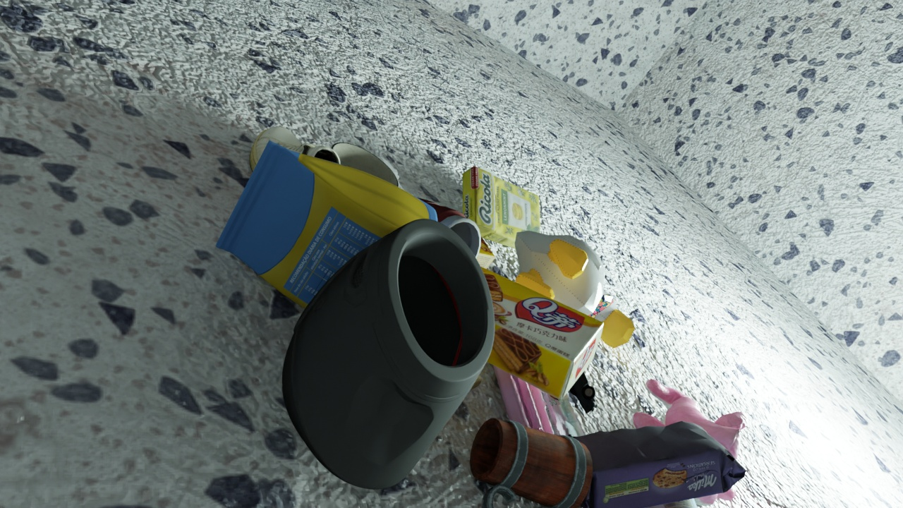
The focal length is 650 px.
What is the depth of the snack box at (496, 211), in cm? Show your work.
Endpoints: (462, 193), (539, 230)
Real span ≈ 16.1 cm
Span in pixels = √((539 - 462)² + (230 - 193)²) = 85 px
Depth = focal length · real span / span in pixels = 650 · 16.1 / 85 = 123.1 cm
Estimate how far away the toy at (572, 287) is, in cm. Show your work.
Endpoints: (514, 242), (633, 325)
Real span ≈ 24.4 cm
Span in pixels = √((633 - 514)² + (325 - 242)²) = 145 px
Depth = focal length · real span / span in pixels = 650 · 24.4 / 145 = 109.4 cm
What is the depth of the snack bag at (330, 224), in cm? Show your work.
Endpoints: (269, 142), (418, 219)
Real span ≈ 19.0 cm
Span in pixels = √((418 - 269)² + (219 - 142)²) = 168 px
Depth = focal length · real span / span in pixels = 650 · 19.0 / 168 = 73.5 cm
